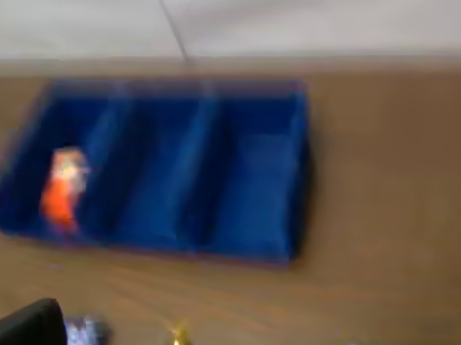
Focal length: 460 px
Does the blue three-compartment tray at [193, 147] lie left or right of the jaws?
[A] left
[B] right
[A]
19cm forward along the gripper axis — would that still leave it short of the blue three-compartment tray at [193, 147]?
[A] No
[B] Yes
[B]
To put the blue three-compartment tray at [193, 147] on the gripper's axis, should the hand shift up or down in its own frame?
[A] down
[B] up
[A]
